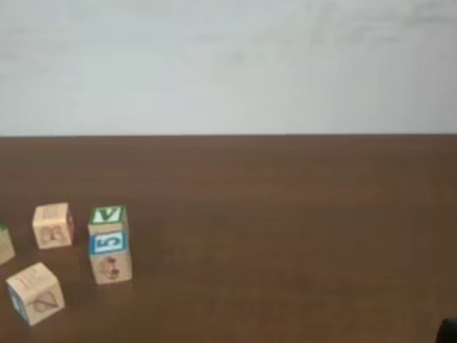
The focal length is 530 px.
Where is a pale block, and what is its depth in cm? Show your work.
Pixel: (38, 298)
Edges: (24, 269), (47, 316)
Size in pixels = sqrt((47 - 24)**2 + (316 - 269)**2) = 52 px
True size ~ 4.0 cm
Distance = focal length * true size / size in pixels = 530 * 4.0 / 52 = 40.8 cm
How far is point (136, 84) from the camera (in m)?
0.659
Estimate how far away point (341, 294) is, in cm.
39.5
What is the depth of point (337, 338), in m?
0.359
